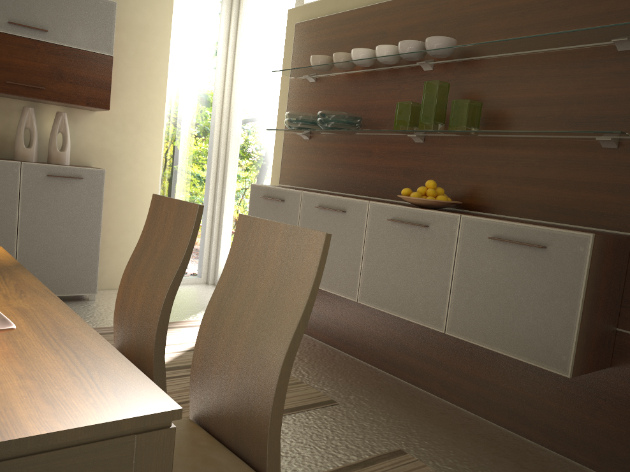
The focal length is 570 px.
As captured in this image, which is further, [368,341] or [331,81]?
[331,81]

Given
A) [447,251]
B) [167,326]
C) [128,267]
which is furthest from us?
[447,251]

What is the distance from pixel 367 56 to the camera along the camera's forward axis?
3358 mm

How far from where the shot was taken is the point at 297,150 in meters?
4.19

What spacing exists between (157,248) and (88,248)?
8.95ft

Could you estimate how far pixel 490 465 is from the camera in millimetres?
2402

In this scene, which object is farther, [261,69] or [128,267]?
[261,69]

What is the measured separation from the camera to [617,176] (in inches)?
94.5

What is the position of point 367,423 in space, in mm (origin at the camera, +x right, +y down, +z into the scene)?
(250, 894, 2686)

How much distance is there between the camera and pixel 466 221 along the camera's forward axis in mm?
2588

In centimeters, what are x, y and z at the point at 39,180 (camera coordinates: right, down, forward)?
(-194, -39, 400)

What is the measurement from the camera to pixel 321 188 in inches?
156

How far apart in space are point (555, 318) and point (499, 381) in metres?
0.71

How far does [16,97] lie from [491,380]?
3.63m

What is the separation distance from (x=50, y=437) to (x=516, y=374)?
2472mm

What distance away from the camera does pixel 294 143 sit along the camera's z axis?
13.8 ft

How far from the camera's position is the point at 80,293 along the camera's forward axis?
4.29 m

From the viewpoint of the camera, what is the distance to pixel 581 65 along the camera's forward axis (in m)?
2.53

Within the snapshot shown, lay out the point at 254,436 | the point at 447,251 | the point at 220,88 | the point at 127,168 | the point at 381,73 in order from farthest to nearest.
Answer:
the point at 220,88 → the point at 127,168 → the point at 381,73 → the point at 447,251 → the point at 254,436

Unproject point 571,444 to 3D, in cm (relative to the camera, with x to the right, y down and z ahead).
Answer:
(115, 94, 253)

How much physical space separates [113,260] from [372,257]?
2.63m

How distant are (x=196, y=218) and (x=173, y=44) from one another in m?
3.71

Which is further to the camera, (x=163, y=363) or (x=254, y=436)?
(x=163, y=363)
